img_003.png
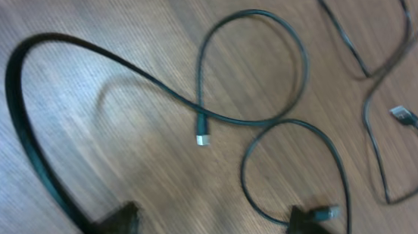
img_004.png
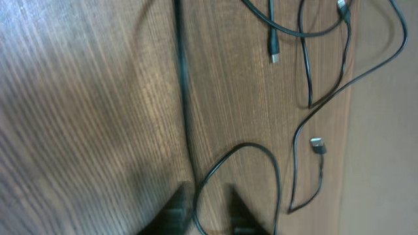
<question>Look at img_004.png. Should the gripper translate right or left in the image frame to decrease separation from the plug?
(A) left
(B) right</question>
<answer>(B) right</answer>
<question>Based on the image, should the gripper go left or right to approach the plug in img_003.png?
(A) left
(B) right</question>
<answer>(B) right</answer>
